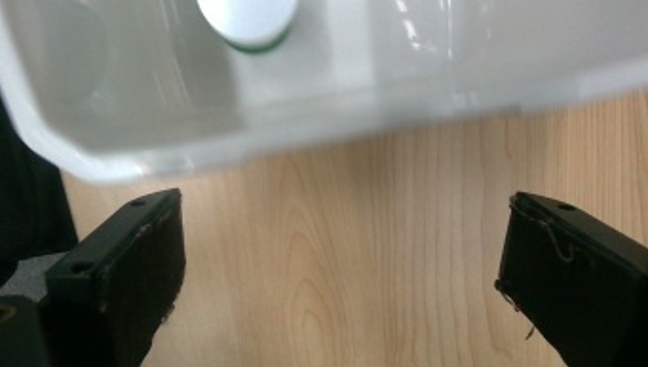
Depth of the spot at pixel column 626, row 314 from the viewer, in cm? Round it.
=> 7 centimeters.
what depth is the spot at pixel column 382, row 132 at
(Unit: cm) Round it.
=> 24 centimeters.
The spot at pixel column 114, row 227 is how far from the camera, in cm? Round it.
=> 8 centimeters.
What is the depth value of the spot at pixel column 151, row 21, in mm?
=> 211 millimeters.
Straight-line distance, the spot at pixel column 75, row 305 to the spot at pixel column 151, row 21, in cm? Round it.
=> 19 centimeters.
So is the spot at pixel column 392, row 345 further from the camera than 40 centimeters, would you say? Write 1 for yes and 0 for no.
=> 0
